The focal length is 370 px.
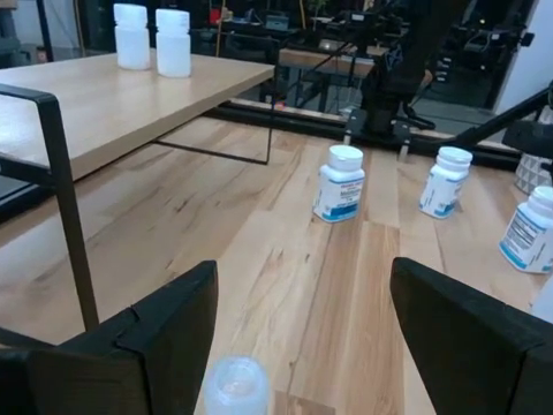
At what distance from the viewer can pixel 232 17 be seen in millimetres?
3355

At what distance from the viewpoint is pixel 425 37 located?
1.849 ft

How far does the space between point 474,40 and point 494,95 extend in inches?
76.12

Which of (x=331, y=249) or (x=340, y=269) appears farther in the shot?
(x=331, y=249)

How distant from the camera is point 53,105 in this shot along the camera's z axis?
0.534 feet

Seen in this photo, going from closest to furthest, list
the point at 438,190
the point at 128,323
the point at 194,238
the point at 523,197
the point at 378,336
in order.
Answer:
the point at 128,323 < the point at 378,336 < the point at 194,238 < the point at 438,190 < the point at 523,197

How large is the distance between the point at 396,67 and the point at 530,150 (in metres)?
0.401

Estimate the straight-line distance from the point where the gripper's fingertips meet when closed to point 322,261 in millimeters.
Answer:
276

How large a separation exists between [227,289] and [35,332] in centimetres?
14.8

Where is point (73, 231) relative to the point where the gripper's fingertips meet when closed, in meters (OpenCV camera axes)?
(-0.114, -0.008, 0.081)

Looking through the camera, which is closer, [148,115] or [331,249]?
[148,115]

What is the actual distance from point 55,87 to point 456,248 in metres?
0.435

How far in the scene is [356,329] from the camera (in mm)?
304

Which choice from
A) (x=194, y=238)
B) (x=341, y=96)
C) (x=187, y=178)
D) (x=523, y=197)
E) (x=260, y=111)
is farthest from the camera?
(x=341, y=96)

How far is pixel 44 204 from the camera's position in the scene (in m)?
0.417

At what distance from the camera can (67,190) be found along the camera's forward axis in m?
0.181

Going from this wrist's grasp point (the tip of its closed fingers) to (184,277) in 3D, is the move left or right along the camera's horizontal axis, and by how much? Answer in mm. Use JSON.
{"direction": "left", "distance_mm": 31}

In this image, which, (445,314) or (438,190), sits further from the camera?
(438,190)

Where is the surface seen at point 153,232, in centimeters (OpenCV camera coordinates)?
(-13.1, 2.6, 39.5)

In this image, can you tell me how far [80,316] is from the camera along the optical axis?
0.285 meters

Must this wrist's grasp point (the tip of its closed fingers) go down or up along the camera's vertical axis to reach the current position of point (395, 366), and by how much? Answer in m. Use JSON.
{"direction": "down", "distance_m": 0.097}

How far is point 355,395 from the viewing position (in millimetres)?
251

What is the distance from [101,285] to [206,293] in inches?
10.49

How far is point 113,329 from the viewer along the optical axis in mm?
65

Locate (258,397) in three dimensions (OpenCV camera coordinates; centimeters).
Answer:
(-0.9, 9.2, 17.9)

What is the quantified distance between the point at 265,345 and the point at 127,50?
1.059 ft

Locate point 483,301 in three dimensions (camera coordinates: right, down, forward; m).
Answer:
(0.042, 0.019, 0.076)
